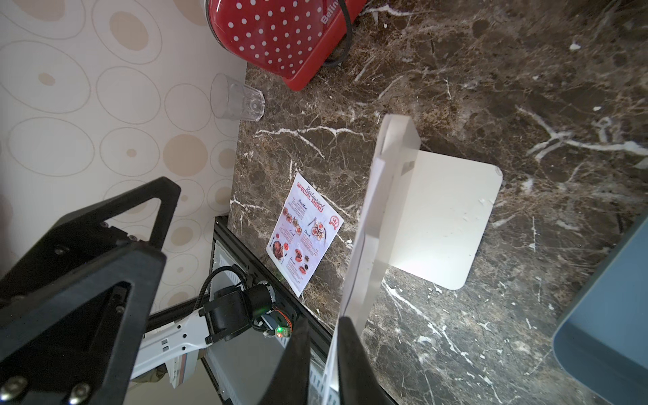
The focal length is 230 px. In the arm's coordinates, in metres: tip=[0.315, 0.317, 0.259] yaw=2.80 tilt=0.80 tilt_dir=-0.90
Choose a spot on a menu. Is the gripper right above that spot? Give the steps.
Menu: pixel (309, 222)
Going straight down, the gripper lands at: (453, 236)
Error right in the image ≈ -0.252 m
Error up in the image ≈ -0.013 m (as if seen from straight overhead; perspective puts the point's pixel above the landing spot)
Image right, in the arm's axes = (cos(yaw), sin(yaw)) = (cos(2.80), sin(2.80)) = (-0.942, 0.335)
Image up, in the arm's axes = (-sin(yaw), cos(yaw)) = (-0.335, -0.942)
Move = error right × image right + error up × image up = -0.252 × (-0.942, 0.335) + (-0.013) × (-0.335, -0.942) = (0.242, -0.072) m
Target = tip + move = (0.315, 0.317) + (0.242, -0.072) = (0.557, 0.245) m
Distance to move = √(0.242² + (-0.072)²) = 0.252 m
Lined up (within 0.02 m)? 0.252 ≥ 0.02, so no
